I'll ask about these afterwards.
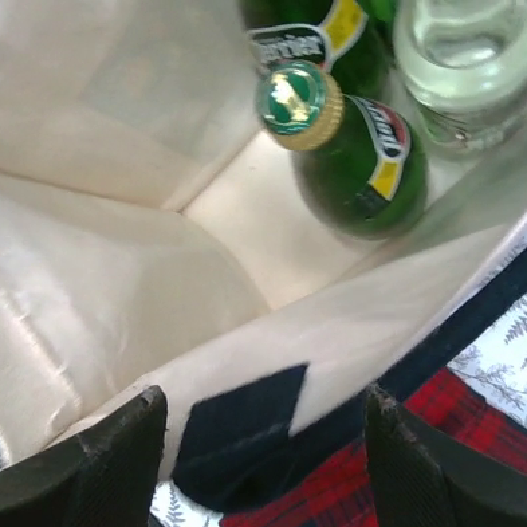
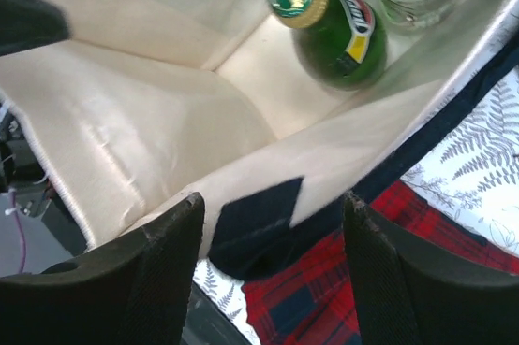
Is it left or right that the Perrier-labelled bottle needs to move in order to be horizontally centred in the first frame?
left
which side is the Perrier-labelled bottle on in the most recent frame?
right
